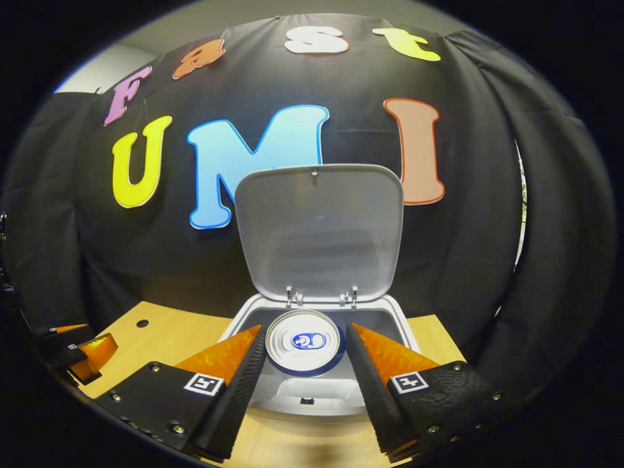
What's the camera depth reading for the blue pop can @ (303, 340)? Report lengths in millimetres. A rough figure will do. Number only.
126
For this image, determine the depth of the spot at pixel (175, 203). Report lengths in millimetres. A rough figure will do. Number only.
466
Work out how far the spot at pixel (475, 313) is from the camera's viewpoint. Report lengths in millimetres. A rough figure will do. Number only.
523
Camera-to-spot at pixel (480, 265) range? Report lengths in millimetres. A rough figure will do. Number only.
490
